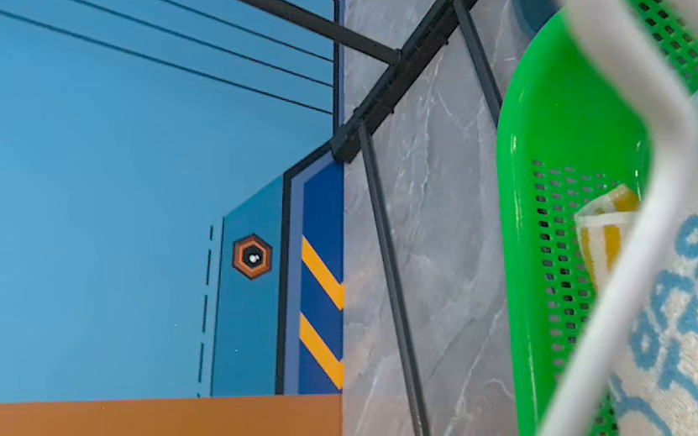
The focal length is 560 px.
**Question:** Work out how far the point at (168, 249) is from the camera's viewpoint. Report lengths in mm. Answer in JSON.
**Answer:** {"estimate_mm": 603}

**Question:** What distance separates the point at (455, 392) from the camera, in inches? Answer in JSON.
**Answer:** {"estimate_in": 18.9}

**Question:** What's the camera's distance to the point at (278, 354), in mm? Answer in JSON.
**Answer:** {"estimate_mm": 624}

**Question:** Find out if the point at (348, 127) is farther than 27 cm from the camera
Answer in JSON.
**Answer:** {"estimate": true}

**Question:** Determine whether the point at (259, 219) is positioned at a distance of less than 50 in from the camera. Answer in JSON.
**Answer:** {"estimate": true}

